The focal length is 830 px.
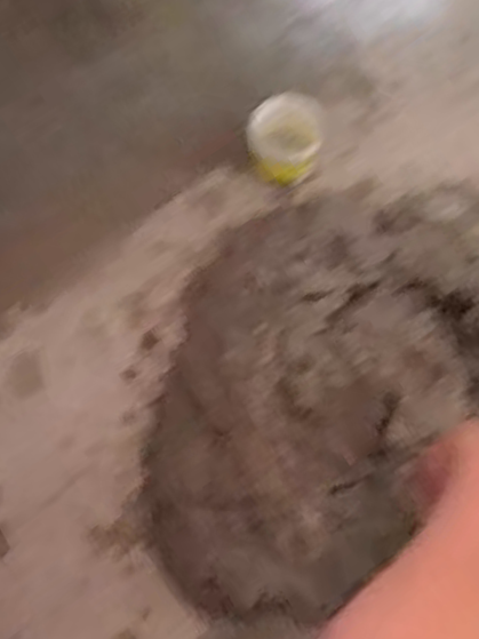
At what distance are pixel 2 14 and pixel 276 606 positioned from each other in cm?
81.5

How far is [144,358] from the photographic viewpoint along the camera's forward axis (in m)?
0.881

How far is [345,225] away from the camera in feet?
2.794

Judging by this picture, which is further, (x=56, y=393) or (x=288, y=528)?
(x=56, y=393)

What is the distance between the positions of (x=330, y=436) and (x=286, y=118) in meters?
0.359

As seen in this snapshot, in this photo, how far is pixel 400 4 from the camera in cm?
105.4

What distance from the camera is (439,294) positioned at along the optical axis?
845 mm

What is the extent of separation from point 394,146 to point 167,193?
0.276 meters

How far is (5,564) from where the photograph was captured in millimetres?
808

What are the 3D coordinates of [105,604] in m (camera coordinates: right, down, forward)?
(-0.121, 0.259, 0.790)

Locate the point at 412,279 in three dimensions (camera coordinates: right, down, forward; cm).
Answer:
(17.9, -4.2, 84.7)

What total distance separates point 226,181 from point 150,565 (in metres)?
0.421

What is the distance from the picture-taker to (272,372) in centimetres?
80.1

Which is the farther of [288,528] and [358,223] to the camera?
[358,223]

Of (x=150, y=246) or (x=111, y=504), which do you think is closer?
(x=111, y=504)

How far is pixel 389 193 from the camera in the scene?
94.9cm

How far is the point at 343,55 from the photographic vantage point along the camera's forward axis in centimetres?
102.3

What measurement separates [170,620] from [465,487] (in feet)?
1.275

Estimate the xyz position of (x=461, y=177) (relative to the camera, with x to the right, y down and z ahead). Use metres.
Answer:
(0.262, -0.167, 0.953)

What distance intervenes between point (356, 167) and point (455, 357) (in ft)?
0.868

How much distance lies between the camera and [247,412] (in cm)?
79.3
